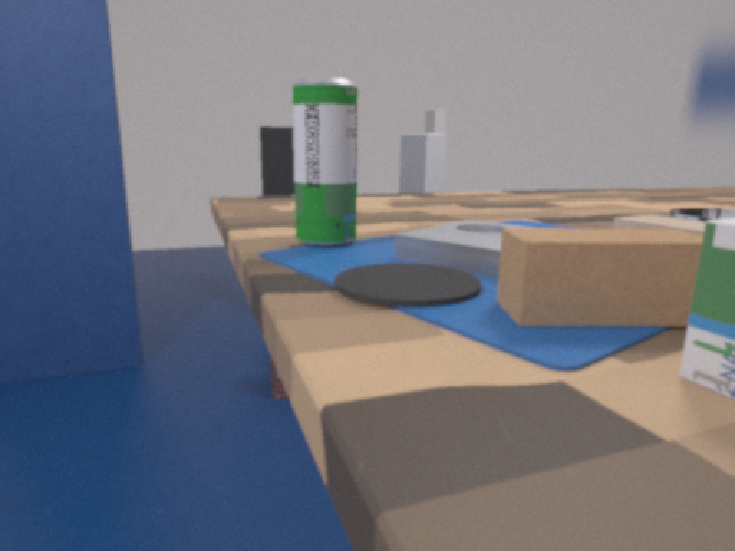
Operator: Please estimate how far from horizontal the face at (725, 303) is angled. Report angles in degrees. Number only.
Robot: 90
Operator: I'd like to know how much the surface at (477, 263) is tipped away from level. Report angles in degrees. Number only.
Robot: 90
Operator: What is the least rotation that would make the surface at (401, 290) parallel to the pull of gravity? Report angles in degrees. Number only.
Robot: 90
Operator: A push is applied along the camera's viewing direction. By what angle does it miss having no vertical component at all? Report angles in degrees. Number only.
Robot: 14
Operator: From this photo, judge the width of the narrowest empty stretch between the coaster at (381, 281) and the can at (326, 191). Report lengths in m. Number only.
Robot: 0.078
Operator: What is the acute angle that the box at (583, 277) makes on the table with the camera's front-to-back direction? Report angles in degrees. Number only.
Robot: 88
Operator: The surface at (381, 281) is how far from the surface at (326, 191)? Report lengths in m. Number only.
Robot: 0.132
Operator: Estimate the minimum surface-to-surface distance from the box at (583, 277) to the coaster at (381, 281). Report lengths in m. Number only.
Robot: 0.013
